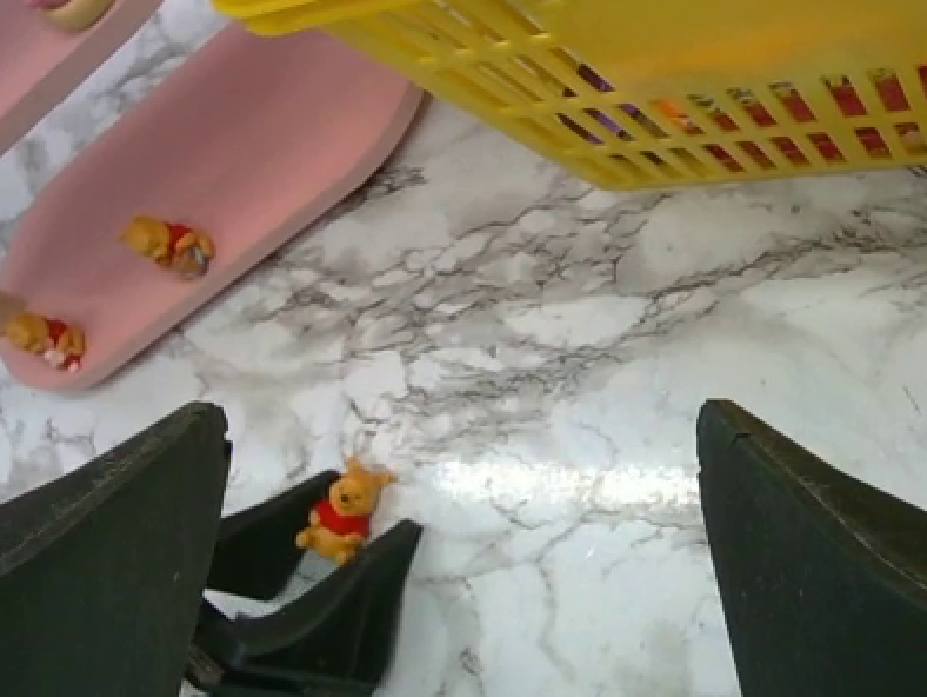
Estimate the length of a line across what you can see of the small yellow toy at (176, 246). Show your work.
Actual size ≈ 5.2 cm
Edge pixels: (130, 223), (210, 263)
Apparent size = √((210 − 130)² + (263 − 223)²) = 89 px
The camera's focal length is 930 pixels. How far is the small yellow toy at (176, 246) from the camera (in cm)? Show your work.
Distance = focal length × actual size / apparent size = 930 × 5.2 / 89 = 54.3 cm
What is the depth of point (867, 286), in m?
0.39
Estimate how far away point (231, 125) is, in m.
0.60
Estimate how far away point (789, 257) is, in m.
0.41
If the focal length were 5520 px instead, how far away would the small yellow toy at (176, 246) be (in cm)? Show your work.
Distance = focal length × actual size / apparent size = 5520 × 5.2 / 89 = 322.5 cm
